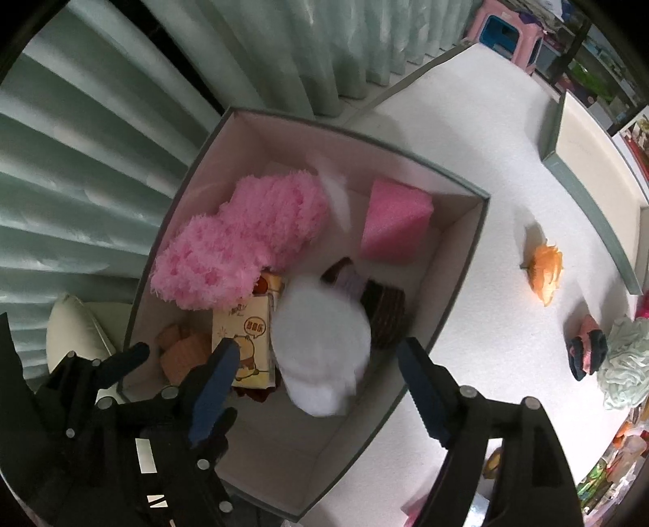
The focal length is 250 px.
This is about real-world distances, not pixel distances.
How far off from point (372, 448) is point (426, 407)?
0.190 m

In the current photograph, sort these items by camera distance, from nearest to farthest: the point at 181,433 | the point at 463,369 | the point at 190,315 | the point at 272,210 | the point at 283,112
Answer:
the point at 181,433 → the point at 283,112 → the point at 272,210 → the point at 463,369 → the point at 190,315

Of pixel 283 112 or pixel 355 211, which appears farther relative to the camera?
pixel 355 211

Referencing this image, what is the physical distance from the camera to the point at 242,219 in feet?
0.585

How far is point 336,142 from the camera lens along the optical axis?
0.505 feet

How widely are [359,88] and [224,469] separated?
3.513ft

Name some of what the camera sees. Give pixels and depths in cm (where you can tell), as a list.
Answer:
- orange fabric flower (546, 268)
- white drawstring pouch (321, 345)
- white counter (487, 162): 21.0 cm
- pale green mesh puff (627, 361)
- grey-rimmed storage box (467, 260): 12.3 cm
- pink fluffy plush (239, 239): 17.6 cm

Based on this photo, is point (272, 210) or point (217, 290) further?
point (272, 210)

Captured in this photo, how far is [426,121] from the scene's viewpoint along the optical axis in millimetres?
225

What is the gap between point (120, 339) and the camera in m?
0.539

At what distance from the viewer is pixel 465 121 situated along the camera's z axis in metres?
0.216

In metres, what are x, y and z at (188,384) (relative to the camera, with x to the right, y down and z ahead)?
(-0.049, 0.041, 0.079)

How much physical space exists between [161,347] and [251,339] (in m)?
0.112

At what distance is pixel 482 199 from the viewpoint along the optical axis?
0.124 metres

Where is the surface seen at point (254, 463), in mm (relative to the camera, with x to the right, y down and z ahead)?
(-59, 173, 179)

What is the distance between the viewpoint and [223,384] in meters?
0.095

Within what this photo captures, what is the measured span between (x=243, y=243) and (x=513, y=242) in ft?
0.853

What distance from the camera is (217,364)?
0.305ft
